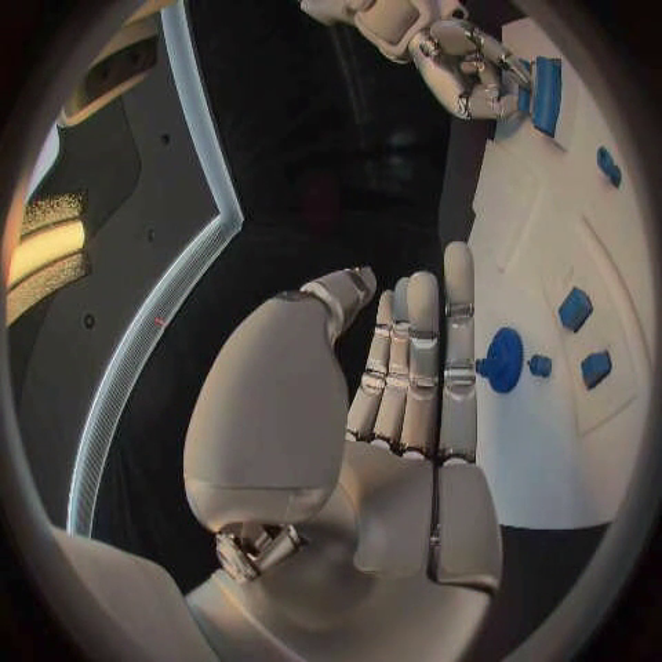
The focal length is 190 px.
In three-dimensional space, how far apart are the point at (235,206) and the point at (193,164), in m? 0.385 meters
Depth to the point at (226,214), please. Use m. 1.114 meters
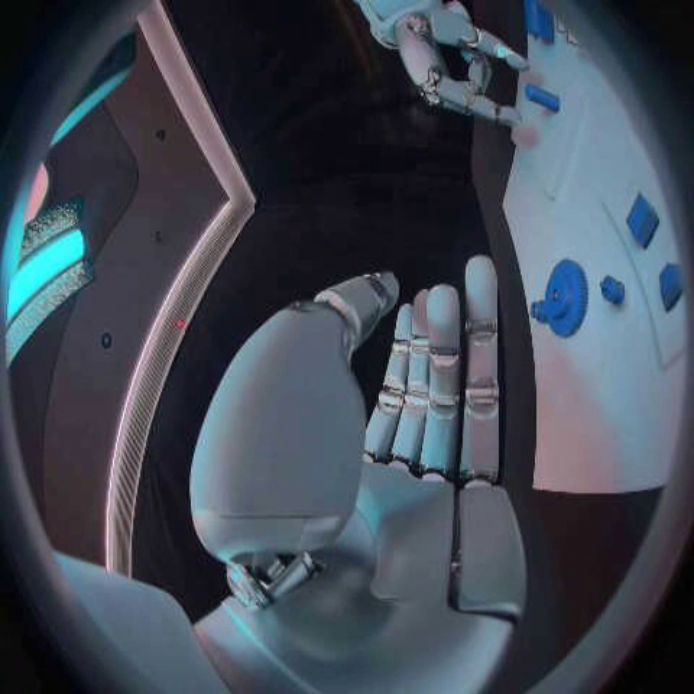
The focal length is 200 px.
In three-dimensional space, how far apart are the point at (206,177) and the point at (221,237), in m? 0.359 meters
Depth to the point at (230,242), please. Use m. 1.164 meters
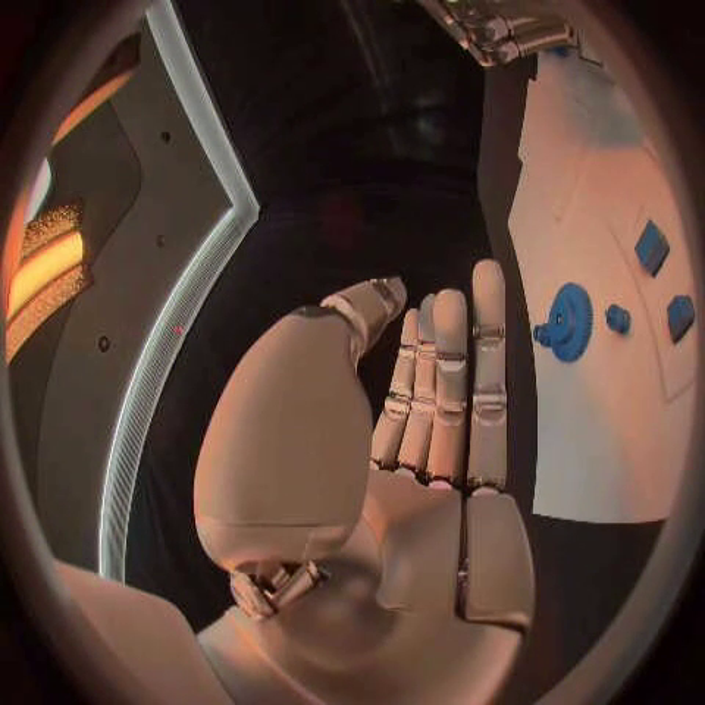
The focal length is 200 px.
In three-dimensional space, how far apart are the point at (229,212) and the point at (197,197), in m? 0.240 meters
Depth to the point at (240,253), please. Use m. 1.121 meters
